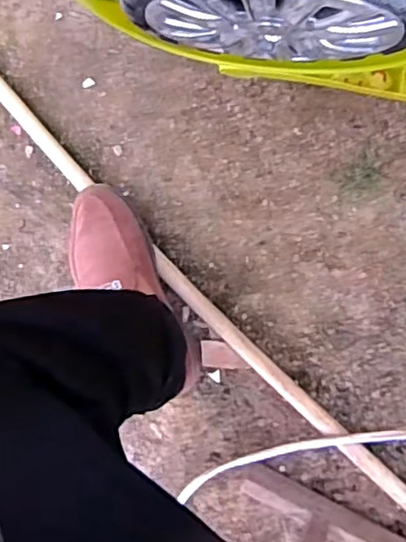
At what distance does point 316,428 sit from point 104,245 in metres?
0.314

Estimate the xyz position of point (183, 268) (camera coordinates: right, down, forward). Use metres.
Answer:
(-0.024, -0.004, 0.753)

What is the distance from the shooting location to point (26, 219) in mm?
763

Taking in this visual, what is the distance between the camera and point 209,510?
2.563 feet

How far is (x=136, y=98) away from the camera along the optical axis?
73.2 centimetres

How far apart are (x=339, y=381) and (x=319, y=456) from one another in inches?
3.42

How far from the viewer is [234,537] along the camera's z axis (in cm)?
78.0

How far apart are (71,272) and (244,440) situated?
28.8 centimetres

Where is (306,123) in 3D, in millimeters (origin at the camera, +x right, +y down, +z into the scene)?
(122, -175, 712)

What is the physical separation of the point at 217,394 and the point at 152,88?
38.1 cm

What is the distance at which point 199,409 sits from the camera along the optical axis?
773mm

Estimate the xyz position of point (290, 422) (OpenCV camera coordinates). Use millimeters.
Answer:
(99, 170, 747)

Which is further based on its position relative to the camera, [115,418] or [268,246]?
[268,246]

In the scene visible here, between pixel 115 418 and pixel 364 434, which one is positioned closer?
pixel 115 418

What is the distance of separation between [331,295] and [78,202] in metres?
0.319

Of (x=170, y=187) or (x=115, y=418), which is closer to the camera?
(x=115, y=418)

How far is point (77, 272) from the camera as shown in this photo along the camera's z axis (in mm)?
730

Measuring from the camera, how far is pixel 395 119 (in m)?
0.703

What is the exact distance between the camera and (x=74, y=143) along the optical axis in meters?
0.746

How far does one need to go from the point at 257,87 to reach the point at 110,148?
0.196 metres

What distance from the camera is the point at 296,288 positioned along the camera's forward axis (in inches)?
29.22
